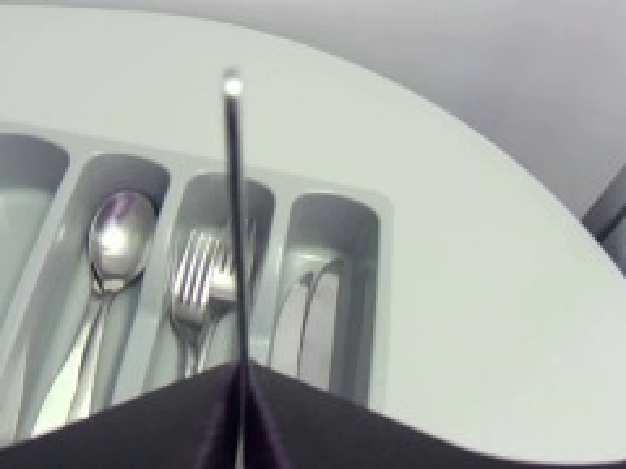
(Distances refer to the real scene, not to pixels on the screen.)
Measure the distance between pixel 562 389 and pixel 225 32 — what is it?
0.426 m

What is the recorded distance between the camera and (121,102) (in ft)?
1.500

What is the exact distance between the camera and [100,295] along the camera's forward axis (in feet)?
1.148

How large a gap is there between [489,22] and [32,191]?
0.474 metres

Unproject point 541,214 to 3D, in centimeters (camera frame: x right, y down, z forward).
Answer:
(19.4, -1.6, 47.9)

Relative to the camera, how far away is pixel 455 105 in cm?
67.4

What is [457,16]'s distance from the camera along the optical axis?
1.885 feet

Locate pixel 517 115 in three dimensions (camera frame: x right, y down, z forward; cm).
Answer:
(25.2, -14.2, 68.4)

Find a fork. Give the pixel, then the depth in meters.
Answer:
(196, 277), 0.360 meters

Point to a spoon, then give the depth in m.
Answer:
(113, 251), 0.353 m

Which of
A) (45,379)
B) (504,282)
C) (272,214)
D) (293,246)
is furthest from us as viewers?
(504,282)

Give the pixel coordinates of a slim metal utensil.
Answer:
(230, 227)

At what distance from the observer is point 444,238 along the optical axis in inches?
17.39

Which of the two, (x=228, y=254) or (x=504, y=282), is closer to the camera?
(x=228, y=254)

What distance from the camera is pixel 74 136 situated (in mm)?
351

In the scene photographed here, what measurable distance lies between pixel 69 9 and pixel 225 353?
0.392 metres

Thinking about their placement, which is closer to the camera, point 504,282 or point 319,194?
point 319,194

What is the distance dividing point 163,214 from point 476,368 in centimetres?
22.6

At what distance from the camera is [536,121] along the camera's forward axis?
27.20 inches

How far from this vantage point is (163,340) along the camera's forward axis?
13.32 inches
